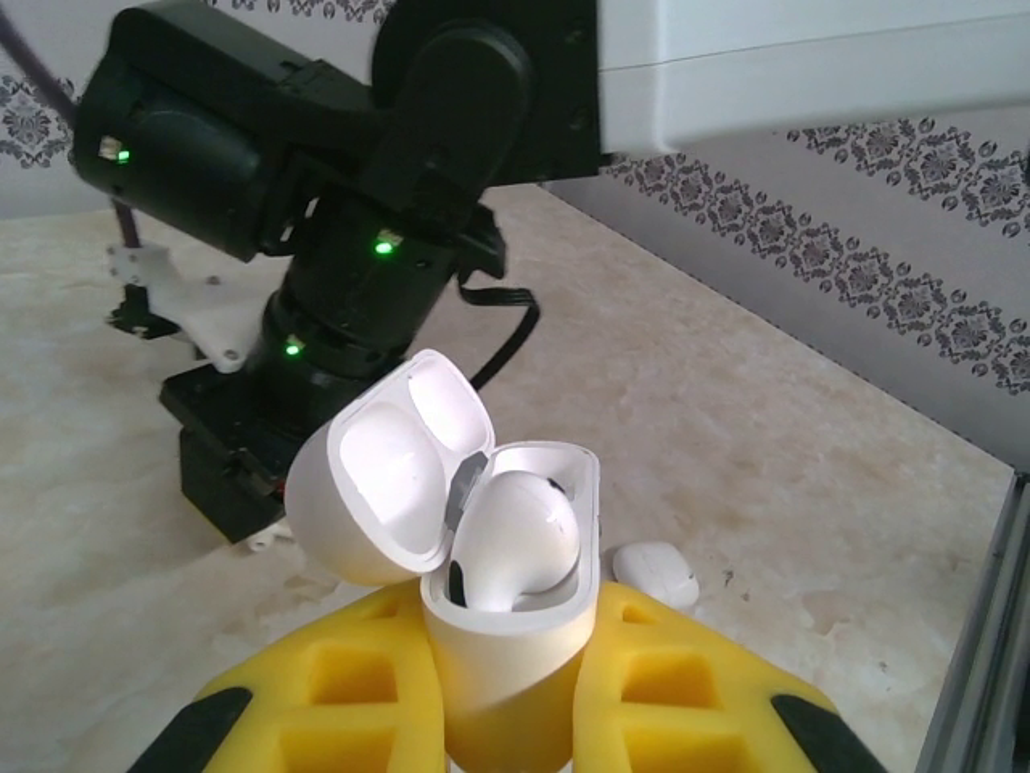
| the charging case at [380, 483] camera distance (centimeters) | 7.6 |
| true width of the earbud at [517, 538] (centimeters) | 1.5 |
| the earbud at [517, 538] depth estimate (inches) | 2.8 |
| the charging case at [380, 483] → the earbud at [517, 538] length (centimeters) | 1.8 |
